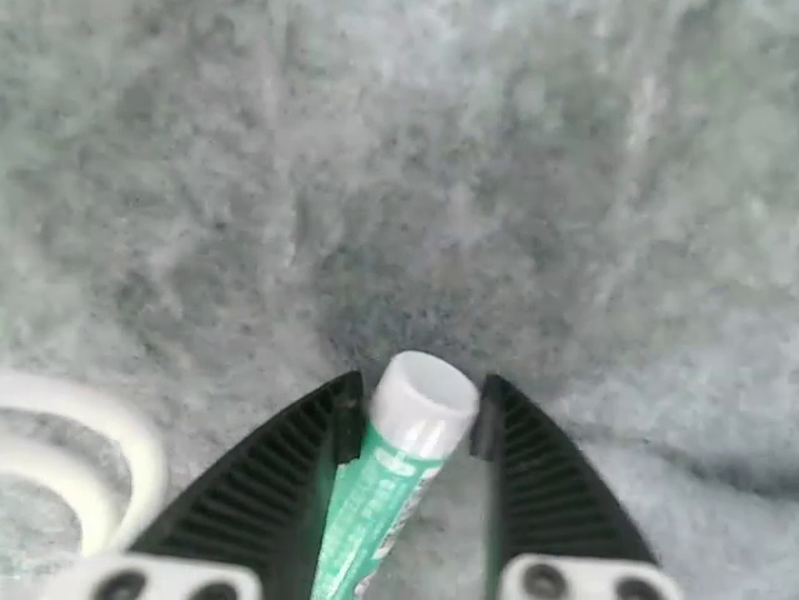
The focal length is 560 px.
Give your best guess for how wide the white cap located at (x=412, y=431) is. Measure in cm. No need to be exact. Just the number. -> 2
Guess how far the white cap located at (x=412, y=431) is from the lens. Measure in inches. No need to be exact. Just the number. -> 5
